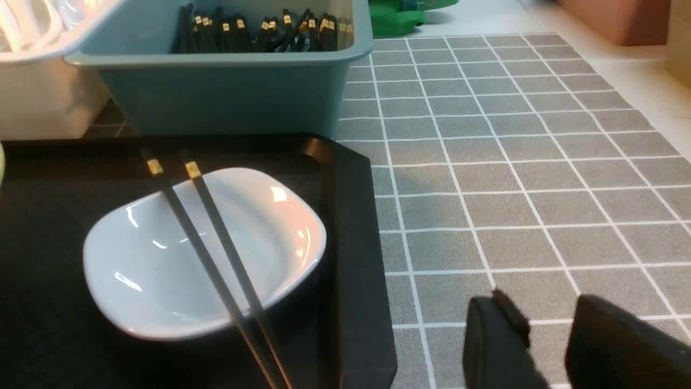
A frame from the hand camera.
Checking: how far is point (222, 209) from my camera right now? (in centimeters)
32.5
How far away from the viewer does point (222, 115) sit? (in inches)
16.0
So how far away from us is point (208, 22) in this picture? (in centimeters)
55.9
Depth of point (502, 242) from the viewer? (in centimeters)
34.6
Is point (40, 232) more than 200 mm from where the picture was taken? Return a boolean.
True
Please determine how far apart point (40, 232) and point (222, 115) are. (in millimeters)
157
